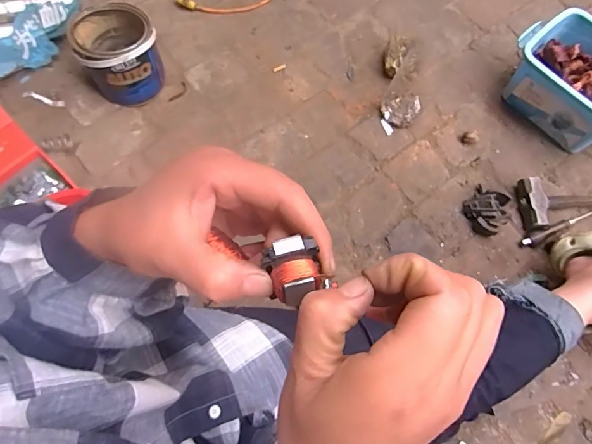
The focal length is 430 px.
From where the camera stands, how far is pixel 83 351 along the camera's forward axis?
33.1cm

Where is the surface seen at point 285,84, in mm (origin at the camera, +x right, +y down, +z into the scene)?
(-25, -323, 995)

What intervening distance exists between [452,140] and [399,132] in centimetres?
11.6

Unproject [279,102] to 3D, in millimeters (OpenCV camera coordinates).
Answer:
(-38, -278, 984)

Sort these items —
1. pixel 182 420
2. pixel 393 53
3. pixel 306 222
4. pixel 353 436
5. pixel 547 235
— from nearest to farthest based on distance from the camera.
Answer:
1. pixel 353 436
2. pixel 306 222
3. pixel 182 420
4. pixel 547 235
5. pixel 393 53

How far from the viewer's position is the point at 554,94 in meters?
0.85

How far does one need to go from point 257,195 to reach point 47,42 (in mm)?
1020

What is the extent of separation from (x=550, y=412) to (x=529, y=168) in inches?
19.00

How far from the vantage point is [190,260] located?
0.654ft

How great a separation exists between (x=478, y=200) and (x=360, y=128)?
29.6 centimetres

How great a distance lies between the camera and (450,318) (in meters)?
0.16

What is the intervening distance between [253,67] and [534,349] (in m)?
0.81

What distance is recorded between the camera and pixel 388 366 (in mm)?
162

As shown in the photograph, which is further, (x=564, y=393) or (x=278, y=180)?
(x=564, y=393)

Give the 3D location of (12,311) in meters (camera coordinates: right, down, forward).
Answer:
(-0.175, 0.055, 0.264)

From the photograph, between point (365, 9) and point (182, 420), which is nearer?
point (182, 420)

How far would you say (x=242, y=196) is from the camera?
21.3cm

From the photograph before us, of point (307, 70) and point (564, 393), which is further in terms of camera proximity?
point (307, 70)

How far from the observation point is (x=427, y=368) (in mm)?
161

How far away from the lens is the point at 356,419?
165 mm

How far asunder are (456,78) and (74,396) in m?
0.99

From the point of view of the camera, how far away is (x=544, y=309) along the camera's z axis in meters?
0.65

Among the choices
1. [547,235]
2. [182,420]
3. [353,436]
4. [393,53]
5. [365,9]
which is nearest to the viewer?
[353,436]
